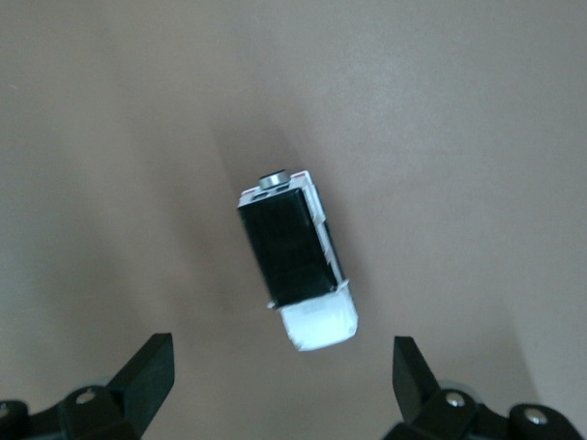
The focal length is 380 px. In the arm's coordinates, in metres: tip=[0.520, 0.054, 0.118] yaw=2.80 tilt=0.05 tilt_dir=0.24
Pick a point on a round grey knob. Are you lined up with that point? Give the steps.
Round grey knob: pixel (278, 178)
Where the gripper would land: (298, 289)
Error right in the image ≈ -0.013 m
Error up in the image ≈ 0.067 m
Image right, in the arm's axes = (cos(yaw), sin(yaw)) = (cos(2.80), sin(2.80)) = (-0.942, 0.335)
Image up, in the arm's axes = (-sin(yaw), cos(yaw)) = (-0.335, -0.942)
Move = error right × image right + error up × image up = -0.013 × (-0.942, 0.335) + 0.067 × (-0.335, -0.942) = (-0.010, -0.067) m
New position = tip + move = (0.520, 0.054) + (-0.010, -0.067) = (0.510, -0.013) m
Length of the move = √((-0.010)² + (-0.067)²) = 0.068 m
Lined up (within 0.02 m)? 0.068 ≥ 0.02, so no
